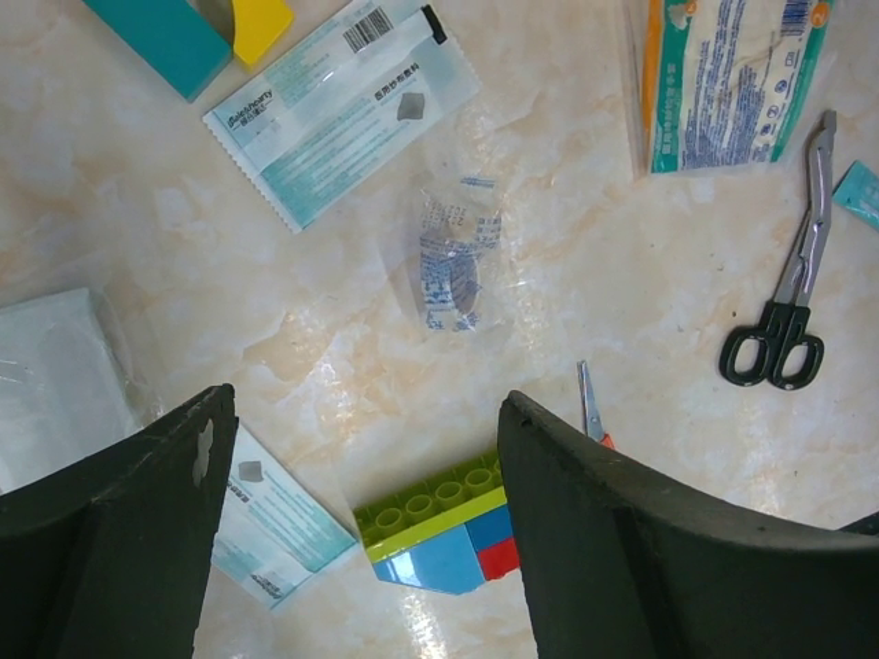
Input: Checking: how far is the toy block at <438, 566> from the scissors at <778, 335> in cm?
Output: Approximately 22.1 centimetres.
Input: Would you mind estimating how wide the toy block at <438, 566> is in cm?
Output: Approximately 3.8 centimetres.
